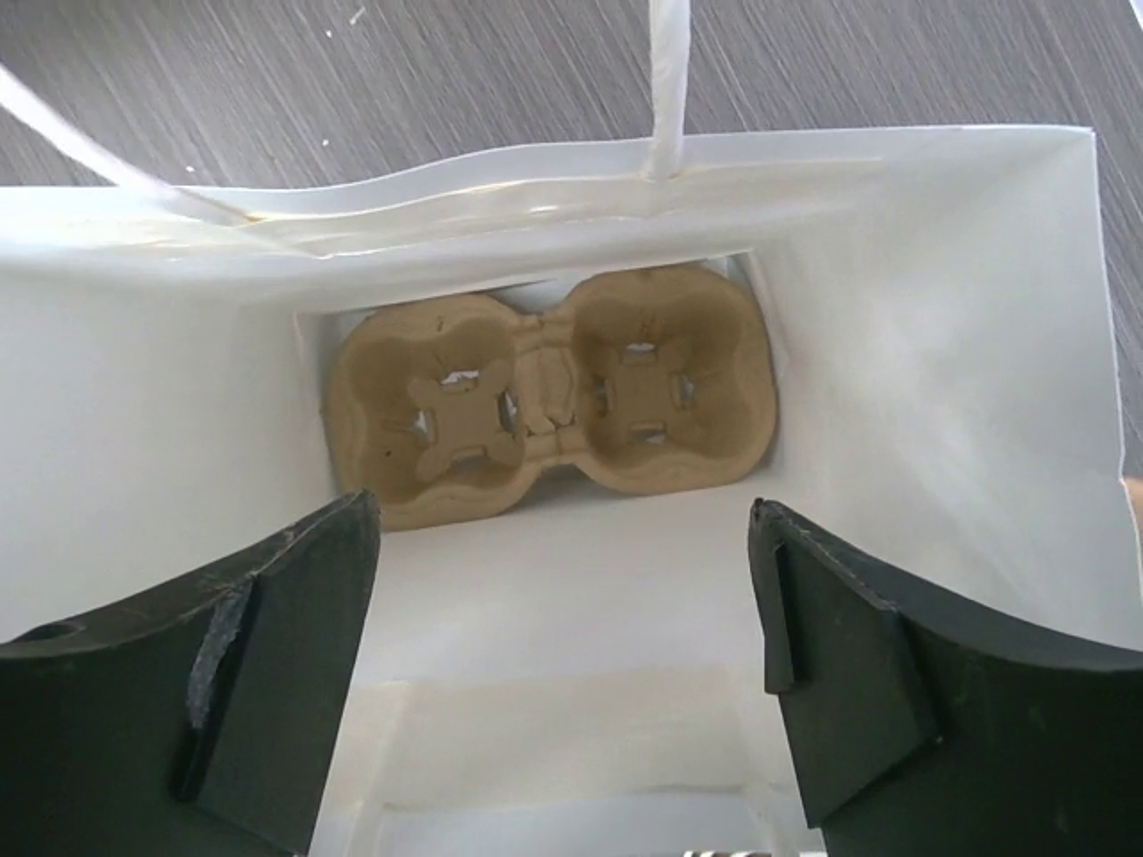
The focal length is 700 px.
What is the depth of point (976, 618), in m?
0.082
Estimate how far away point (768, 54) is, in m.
0.368
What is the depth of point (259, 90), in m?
0.364
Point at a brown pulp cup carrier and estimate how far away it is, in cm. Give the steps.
Pixel: (640, 382)
Edges: (328, 426), (768, 364)
Span in the image = √((768 - 328)² + (426 - 364)²) = 444 px
Actual span ≈ 21.8 cm
Distance from the camera = focal length · actual span / span in the image = 700 · 21.8 / 444 = 34.4 cm
